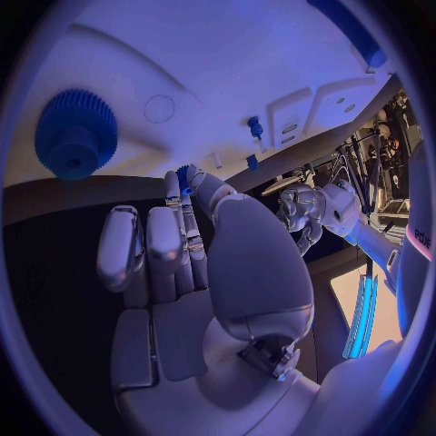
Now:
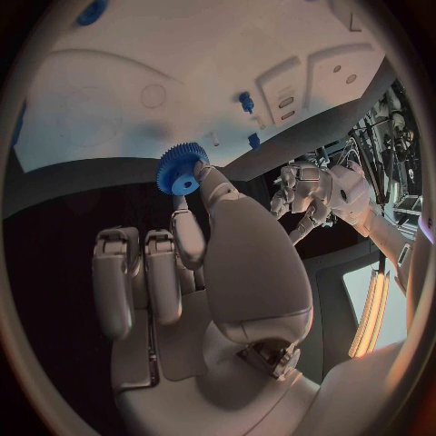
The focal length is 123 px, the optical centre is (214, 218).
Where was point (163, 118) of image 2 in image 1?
[167, 136]
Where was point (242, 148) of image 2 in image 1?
[239, 168]
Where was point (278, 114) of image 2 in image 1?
[279, 139]
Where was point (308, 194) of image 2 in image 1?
[304, 214]
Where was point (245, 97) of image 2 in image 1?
[254, 122]
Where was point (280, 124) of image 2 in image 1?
[279, 147]
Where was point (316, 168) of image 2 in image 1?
[310, 189]
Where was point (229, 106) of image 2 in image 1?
[237, 130]
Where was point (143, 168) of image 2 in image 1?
[136, 186]
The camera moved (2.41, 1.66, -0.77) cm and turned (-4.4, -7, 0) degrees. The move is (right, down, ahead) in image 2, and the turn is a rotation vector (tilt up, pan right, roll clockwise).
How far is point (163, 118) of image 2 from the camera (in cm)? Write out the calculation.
Same point in image 1: (167, 136)
Lens distortion: too large to triangulate
Depth ≈ 11.2 cm
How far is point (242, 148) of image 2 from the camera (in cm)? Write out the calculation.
Same point in image 1: (239, 168)
Lens distortion: too large to triangulate
Depth ≈ 26.4 cm
